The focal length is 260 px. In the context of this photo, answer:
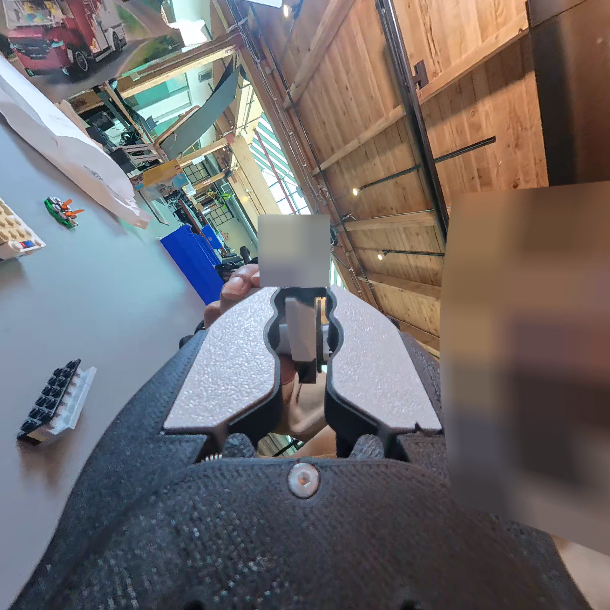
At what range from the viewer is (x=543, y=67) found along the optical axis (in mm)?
1077

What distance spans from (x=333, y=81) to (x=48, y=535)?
491.7cm

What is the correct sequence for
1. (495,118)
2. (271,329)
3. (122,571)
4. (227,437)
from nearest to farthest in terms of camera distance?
1. (122,571)
2. (227,437)
3. (271,329)
4. (495,118)

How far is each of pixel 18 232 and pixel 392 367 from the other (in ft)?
0.803

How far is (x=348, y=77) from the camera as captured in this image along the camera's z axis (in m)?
3.446

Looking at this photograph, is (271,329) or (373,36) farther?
(373,36)

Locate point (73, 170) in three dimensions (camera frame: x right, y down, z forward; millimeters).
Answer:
(-313, -182, 346)

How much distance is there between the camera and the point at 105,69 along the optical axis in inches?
16.93

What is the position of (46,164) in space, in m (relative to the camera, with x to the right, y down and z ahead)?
(-0.314, -0.171, 0.311)

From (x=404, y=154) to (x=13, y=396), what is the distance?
158.29 inches

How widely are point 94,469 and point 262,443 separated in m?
2.810

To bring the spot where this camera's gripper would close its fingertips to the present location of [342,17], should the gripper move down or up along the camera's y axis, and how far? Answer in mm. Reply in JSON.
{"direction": "up", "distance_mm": 3348}

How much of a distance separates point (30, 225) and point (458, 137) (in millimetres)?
3373

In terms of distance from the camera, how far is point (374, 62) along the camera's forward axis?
9.850 feet

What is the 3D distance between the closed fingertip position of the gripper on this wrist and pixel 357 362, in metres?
0.070

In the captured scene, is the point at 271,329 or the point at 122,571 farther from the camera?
the point at 271,329

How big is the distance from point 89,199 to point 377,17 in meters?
3.838

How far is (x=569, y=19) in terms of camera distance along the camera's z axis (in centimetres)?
104.6

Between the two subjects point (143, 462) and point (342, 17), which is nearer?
point (143, 462)

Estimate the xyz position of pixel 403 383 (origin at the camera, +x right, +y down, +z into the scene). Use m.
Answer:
(0.029, 0.023, 0.075)

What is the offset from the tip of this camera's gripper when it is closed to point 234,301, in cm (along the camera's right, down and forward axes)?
(-5.1, 0.6, 4.3)

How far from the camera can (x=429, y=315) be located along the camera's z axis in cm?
450.8

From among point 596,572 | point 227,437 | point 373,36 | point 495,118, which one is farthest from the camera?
point 373,36

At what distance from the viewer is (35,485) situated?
117 mm

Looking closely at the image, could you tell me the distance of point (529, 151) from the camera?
2.128m

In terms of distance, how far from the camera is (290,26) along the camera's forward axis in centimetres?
378.9

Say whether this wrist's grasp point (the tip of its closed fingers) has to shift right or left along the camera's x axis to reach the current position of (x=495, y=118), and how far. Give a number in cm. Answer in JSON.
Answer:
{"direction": "right", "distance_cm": 165.5}
